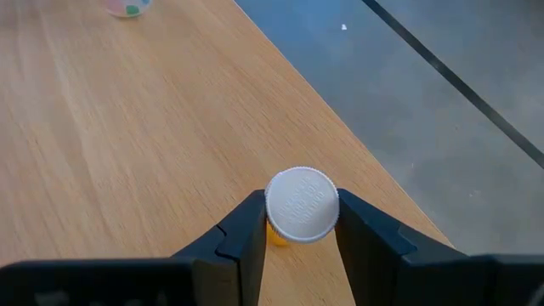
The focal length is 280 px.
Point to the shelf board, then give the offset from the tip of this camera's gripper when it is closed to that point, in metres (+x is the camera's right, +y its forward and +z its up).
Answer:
(128,127), offset (-0.100, 0.056, 0.034)

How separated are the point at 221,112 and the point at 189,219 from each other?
6.8cm

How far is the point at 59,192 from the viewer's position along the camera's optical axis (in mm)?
143

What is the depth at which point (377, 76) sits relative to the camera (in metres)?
1.356

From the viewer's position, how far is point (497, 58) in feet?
4.910

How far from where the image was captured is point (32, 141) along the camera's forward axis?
15.2 cm

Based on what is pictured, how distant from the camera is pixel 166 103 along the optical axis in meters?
0.174

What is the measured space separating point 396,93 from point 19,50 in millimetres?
1397

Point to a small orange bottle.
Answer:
(275, 237)

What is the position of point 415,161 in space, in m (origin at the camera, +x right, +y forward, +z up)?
(0.604, 1.204, -0.032)

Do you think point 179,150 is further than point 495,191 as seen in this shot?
No

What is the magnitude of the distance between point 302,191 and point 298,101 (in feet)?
0.329

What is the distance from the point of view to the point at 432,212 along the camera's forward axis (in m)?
1.125

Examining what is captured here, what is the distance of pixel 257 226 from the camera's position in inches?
3.14

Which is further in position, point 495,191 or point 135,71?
point 495,191

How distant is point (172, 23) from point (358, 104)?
3.873 feet

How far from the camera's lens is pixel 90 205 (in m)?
0.143

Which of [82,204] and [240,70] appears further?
[240,70]

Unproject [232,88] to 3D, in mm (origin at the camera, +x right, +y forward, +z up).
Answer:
(-30, 183, 43)
